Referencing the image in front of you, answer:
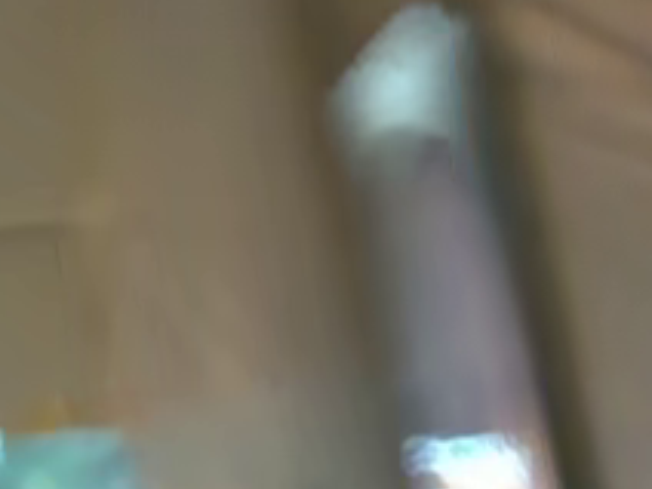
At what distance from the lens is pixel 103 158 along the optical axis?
2.716 feet

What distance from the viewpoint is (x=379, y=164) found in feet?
1.175

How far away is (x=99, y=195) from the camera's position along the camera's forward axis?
0.861 meters

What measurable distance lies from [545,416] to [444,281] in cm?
6.2

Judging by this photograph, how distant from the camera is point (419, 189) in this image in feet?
1.094

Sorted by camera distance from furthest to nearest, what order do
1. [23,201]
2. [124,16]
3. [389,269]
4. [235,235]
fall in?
[23,201], [124,16], [235,235], [389,269]

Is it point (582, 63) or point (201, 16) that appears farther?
point (201, 16)

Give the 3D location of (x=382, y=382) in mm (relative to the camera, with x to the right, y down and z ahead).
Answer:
(20, 52, 370)

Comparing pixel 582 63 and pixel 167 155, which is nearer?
pixel 582 63

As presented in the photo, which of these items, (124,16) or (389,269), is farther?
(124,16)

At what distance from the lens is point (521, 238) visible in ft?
0.931

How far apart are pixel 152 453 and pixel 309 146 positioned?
0.426 metres

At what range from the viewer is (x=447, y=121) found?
0.314m

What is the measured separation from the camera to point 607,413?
9.97 inches

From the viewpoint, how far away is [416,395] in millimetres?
348

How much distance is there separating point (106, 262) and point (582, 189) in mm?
659

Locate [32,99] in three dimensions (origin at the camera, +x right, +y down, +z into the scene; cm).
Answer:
(-24.6, -12.0, 82.9)

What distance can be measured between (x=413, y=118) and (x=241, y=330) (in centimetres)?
22.1

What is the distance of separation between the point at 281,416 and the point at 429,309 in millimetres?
167

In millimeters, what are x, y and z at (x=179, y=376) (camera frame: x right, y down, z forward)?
(-98, 89, 656)

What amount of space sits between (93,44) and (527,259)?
598 millimetres

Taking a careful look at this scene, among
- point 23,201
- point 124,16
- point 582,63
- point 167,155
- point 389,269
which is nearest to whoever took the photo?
point 582,63

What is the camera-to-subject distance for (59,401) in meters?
0.939
